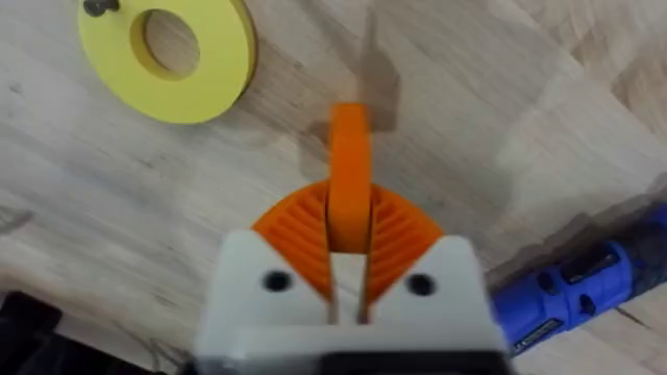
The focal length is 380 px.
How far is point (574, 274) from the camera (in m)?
0.255
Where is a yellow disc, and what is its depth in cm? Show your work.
Pixel: (179, 99)
Edges: (91, 61), (253, 61)
Size in pixels = 253 - 91 = 162 px
True size ~ 8.9 cm
Distance = focal length * true size / size in pixels = 380 * 8.9 / 162 = 20.9 cm
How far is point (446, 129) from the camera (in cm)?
23.7
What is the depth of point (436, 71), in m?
0.219
